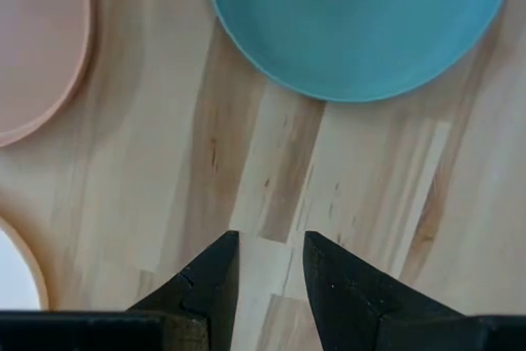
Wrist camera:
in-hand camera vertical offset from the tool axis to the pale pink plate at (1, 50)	7 cm up
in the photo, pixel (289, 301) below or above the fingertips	below
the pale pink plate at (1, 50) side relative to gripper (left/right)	left
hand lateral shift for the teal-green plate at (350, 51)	6 cm right
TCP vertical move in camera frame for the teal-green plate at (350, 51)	up
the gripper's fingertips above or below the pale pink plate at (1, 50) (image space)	below
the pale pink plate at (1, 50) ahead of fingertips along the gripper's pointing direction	16 cm
